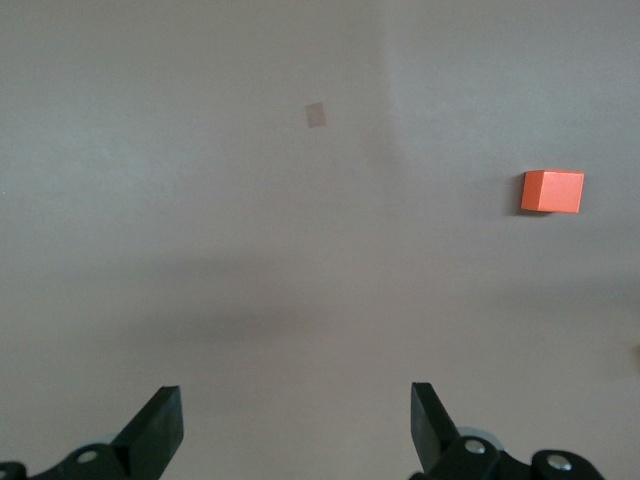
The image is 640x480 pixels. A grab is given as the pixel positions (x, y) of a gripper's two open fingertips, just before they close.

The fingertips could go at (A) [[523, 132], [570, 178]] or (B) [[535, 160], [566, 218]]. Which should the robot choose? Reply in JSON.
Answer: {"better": "B", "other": "finger_hits_object"}

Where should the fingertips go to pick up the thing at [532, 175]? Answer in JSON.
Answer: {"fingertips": [[546, 223], [552, 159]]}

